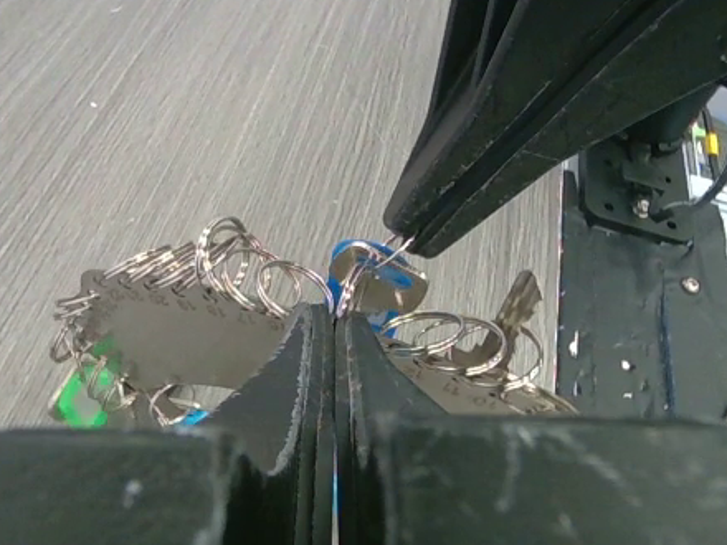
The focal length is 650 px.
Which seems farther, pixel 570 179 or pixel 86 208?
pixel 570 179

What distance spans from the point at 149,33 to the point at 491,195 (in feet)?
1.180

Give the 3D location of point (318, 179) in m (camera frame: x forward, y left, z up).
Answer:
(0.376, 0.027, 0.054)

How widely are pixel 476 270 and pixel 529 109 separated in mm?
244

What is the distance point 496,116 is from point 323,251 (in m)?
0.231

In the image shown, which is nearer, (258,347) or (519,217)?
(258,347)

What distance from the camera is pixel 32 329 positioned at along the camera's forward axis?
0.291 metres

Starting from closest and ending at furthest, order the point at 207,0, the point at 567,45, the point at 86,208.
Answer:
the point at 567,45 → the point at 86,208 → the point at 207,0

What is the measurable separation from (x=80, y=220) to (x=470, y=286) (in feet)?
0.681

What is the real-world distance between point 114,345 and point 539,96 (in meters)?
0.154

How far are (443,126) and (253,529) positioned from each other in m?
0.112

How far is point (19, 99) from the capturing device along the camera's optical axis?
366 millimetres

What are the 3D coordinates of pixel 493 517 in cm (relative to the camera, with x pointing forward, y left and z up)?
(3.2, -0.6, -1.2)

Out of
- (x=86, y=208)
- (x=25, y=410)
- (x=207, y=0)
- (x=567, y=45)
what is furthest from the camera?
(x=207, y=0)

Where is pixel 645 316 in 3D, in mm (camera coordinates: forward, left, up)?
(362, -155, -24)

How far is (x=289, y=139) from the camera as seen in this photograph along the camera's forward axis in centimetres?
38.9

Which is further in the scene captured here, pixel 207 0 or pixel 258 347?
pixel 207 0

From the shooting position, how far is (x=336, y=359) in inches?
4.34

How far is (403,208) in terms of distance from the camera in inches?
5.62

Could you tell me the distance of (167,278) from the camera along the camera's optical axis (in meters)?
0.185

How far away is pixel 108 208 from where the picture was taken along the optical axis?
0.336 m

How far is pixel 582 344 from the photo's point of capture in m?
0.344

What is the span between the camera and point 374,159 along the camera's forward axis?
0.393 m
